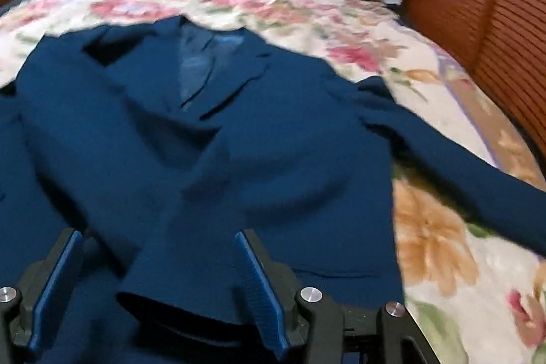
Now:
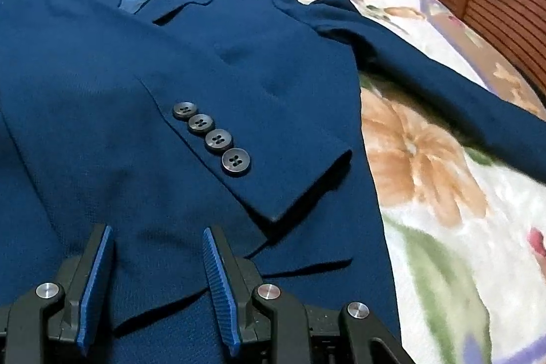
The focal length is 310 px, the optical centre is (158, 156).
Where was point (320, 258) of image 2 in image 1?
hidden
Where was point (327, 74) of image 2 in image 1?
[371, 173]
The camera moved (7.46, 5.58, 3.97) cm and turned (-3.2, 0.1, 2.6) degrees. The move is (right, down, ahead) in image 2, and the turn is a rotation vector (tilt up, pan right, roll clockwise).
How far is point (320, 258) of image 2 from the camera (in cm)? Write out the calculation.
Match in image 1: hidden, so can't triangulate
Estimated depth: about 10.8 cm
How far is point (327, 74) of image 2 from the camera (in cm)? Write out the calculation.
Match in image 1: (371, 173)
Lens distortion: too large to triangulate
Estimated depth: about 20.4 cm
